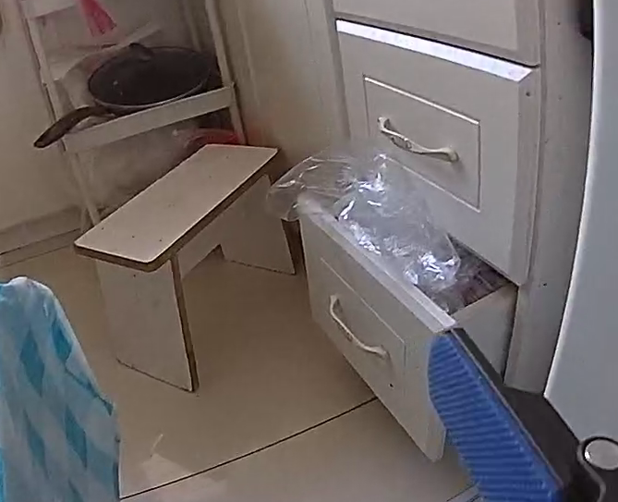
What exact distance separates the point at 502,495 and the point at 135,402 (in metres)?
0.876

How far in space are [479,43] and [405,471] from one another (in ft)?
1.775

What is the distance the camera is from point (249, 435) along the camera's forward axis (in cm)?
80.7

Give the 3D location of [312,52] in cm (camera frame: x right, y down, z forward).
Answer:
(1.0, -27.7, 76.6)

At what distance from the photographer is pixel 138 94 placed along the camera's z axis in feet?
3.527

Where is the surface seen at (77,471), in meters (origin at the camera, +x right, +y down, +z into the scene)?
(-0.218, 0.225, 0.500)

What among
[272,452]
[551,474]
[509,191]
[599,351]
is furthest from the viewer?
[272,452]

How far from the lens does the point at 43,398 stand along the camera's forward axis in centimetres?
46.9

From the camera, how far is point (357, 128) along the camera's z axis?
0.735 meters

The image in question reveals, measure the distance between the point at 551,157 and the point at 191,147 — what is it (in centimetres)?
79.1

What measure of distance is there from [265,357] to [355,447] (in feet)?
0.800

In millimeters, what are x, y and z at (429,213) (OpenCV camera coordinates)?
(137, -40, 636)

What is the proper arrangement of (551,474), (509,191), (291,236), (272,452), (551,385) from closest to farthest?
(551,474)
(551,385)
(509,191)
(272,452)
(291,236)

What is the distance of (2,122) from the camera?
3.718 feet

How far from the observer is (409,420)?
662 mm

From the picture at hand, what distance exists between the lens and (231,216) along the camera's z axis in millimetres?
1116

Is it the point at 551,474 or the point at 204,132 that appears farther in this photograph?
the point at 204,132

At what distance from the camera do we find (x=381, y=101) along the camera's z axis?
25.77 inches

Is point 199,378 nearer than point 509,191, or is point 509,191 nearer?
point 509,191

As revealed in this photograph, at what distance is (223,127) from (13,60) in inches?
19.64

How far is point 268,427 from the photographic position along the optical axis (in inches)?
32.17

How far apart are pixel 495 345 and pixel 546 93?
291mm
